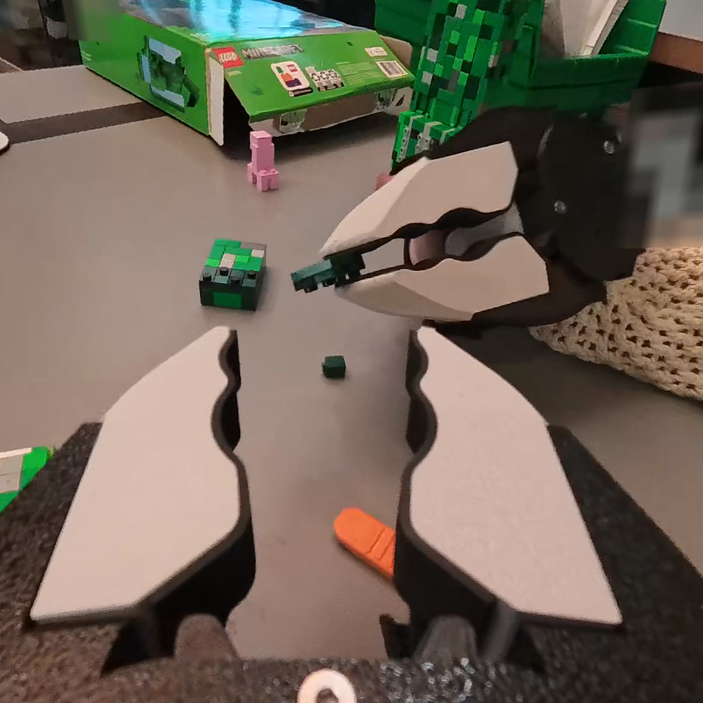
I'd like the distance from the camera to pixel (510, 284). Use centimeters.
About 20.4 centimeters
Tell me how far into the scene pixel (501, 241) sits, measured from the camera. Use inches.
About 7.9 inches
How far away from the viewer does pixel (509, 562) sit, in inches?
About 2.7 inches
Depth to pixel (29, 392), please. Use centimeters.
About 21.3 centimeters
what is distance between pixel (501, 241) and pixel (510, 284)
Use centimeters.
About 1.8 centimeters
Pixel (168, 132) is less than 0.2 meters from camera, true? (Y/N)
N
